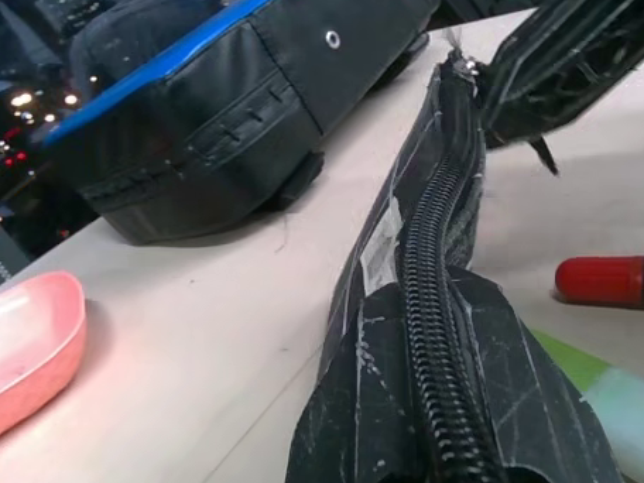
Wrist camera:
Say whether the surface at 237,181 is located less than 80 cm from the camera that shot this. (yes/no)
yes
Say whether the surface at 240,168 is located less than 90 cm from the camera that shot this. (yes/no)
yes
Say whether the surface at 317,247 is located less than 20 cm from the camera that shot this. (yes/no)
no
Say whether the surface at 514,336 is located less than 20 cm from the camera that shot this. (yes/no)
yes
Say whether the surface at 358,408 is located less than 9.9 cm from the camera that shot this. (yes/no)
yes
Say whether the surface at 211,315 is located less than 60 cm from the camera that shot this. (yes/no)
yes
